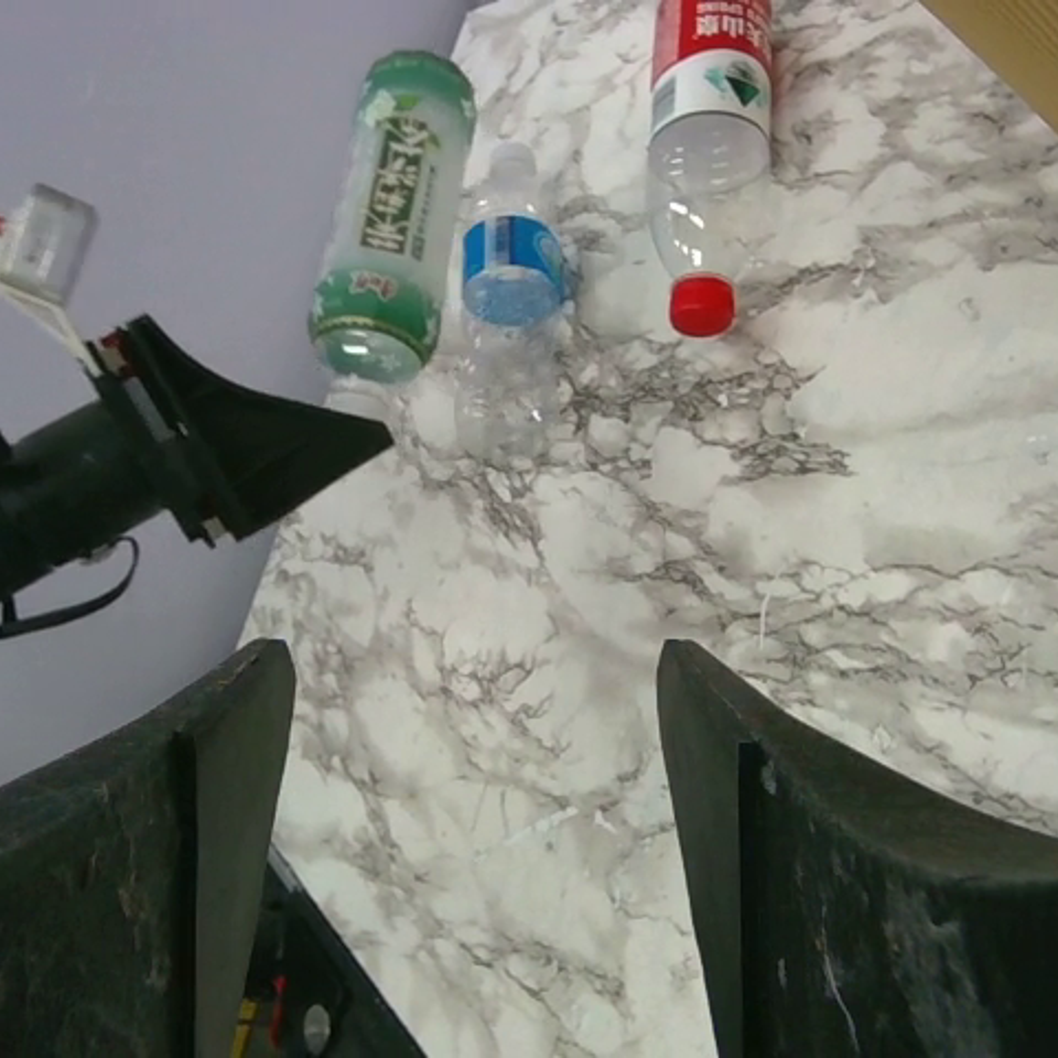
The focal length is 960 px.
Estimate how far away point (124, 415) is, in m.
0.39
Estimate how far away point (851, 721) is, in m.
0.39
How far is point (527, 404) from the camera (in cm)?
62.5
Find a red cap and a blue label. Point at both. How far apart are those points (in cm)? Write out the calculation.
Red cap: pixel (704, 292), depth ≈ 46.7 cm
Blue label: pixel (510, 241), depth ≈ 58.7 cm
Offset in the image plane ≈ 11.4 cm
Depth offset = 58.7 - 46.7 = 12.0 cm
Straight-line distance = √(offset in the image plane² + depth offset²) = √(11.4² + 12.0²) = 16.6 cm
